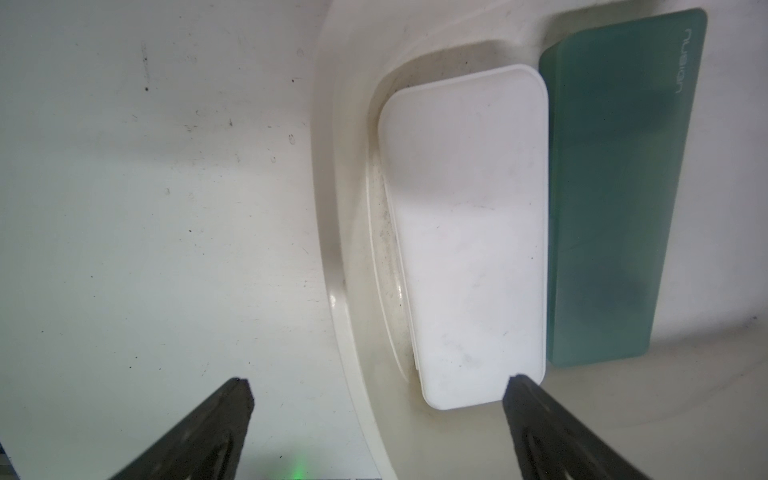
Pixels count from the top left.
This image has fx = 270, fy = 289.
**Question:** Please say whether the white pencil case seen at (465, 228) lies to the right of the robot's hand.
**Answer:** yes

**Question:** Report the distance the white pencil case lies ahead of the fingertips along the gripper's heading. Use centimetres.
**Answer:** 8.0cm

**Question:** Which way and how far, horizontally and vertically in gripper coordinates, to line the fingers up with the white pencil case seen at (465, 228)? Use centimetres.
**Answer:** 4.9cm right, then 2.1cm up

